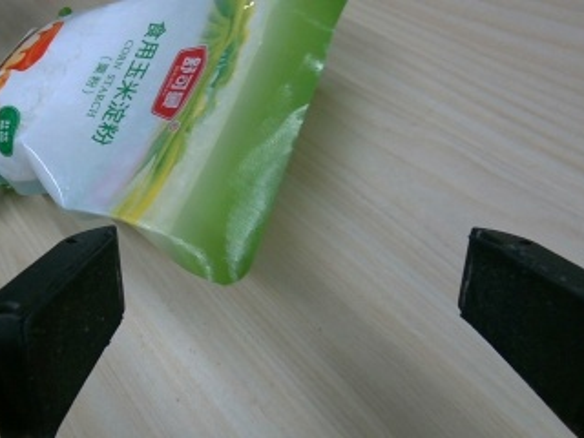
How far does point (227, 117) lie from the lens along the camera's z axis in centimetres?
14.7

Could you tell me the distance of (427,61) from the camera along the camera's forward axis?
21.8 centimetres

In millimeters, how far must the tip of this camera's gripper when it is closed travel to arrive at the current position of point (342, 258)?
77

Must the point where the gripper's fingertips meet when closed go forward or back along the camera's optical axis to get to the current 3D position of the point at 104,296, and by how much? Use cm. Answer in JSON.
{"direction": "back", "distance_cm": 3.1}

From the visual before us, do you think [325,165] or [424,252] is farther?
[325,165]

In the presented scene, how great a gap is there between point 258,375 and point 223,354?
1.8 cm

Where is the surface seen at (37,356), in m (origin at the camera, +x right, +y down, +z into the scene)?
(-0.041, 0.022, 0.060)

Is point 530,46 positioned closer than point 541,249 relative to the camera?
No

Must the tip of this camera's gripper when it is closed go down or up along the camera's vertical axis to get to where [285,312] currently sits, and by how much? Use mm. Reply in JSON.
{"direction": "down", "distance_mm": 36}

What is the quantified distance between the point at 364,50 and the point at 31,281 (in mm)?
212

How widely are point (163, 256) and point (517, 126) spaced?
183mm

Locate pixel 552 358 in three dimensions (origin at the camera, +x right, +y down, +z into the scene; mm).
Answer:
(47, 26, 76)

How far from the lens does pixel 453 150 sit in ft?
0.643

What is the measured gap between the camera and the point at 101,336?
81mm

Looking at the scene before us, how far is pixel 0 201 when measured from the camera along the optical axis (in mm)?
232

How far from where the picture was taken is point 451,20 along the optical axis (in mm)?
225

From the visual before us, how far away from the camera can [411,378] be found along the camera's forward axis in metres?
0.161

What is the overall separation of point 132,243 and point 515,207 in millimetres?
185

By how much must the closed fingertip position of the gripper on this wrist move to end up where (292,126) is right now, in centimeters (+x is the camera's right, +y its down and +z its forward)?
(0.1, -4.1, 3.8)

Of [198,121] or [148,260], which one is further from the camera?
[148,260]

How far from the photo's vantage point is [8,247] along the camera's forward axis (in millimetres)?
218

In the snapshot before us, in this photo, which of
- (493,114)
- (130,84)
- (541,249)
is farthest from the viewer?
(493,114)

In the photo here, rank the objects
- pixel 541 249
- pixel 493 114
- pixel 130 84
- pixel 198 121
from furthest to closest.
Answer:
1. pixel 493 114
2. pixel 130 84
3. pixel 198 121
4. pixel 541 249

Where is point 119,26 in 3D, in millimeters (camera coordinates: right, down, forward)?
(-90, -101, 199)

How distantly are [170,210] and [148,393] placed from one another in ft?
0.305

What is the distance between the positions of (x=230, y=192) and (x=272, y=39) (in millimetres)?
65

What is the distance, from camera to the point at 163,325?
18.5 centimetres
